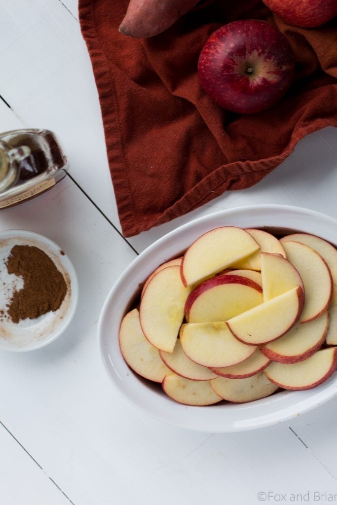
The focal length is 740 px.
the sliced apple @ (164, 308) longest visible dimension (inches)	2.6
the ground cinnamon @ (35, 284) distance to camera (inches)	25.5
the sliced apple @ (164, 308) real width (inches)	1.4
the whole red apple @ (246, 66) est. width (inches)	3.0
the ground cinnamon @ (35, 284) breadth (inches)	1.8
the whole red apple @ (246, 66) depth value (inches)	23.1
